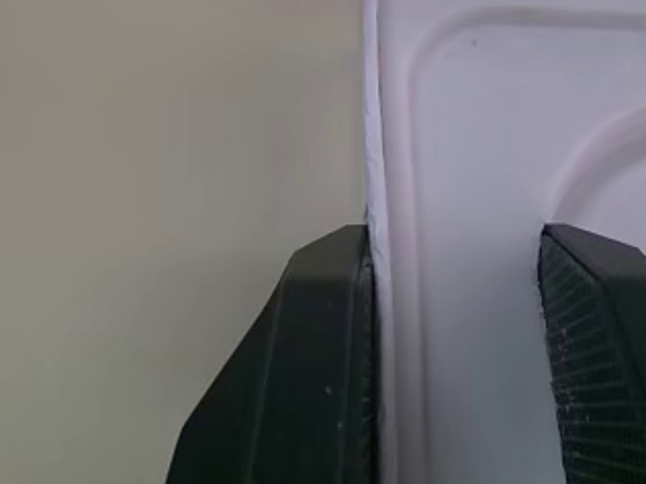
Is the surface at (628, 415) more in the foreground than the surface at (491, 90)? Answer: Yep
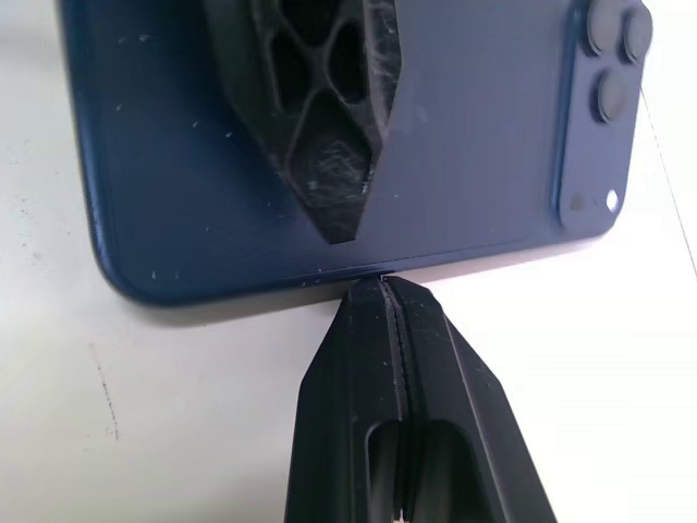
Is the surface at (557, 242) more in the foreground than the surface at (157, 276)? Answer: Nope
